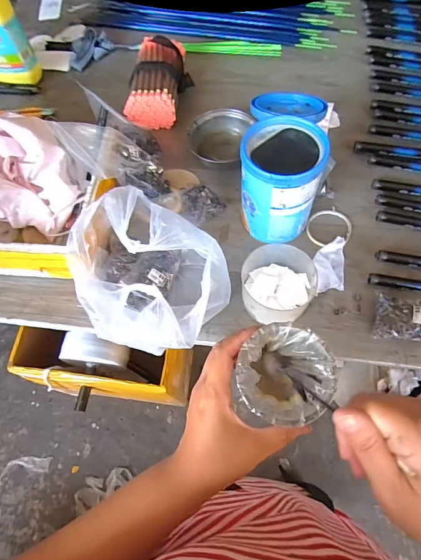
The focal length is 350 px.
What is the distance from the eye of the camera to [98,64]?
91.6 cm

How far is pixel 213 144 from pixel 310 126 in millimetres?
261

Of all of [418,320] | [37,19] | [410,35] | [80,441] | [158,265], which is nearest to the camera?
[418,320]

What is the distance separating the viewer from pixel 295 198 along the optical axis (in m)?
0.541

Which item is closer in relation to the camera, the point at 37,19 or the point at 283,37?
the point at 283,37

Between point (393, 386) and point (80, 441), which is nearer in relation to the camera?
point (393, 386)

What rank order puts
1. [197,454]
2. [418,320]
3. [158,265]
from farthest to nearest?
[158,265] > [418,320] > [197,454]

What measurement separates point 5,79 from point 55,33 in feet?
0.721

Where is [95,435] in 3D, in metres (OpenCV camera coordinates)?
(-0.407, 0.554, 1.244)

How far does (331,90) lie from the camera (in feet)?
2.666

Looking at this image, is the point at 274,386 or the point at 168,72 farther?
the point at 168,72

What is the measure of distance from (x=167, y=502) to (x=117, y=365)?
774 mm

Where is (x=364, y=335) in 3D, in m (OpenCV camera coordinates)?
(0.244, 0.089, 0.554)

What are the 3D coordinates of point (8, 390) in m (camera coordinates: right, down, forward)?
(-0.761, 0.418, 1.325)

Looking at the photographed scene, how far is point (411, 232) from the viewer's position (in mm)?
626

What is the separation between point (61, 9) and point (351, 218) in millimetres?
1037

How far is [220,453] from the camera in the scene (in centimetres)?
27.9

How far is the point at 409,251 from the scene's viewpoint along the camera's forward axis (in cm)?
61.5

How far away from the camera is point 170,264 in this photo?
615mm

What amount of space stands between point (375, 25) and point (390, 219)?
593 mm

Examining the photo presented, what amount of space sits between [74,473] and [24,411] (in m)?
0.302

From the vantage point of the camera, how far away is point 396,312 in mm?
538

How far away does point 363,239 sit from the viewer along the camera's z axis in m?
0.632
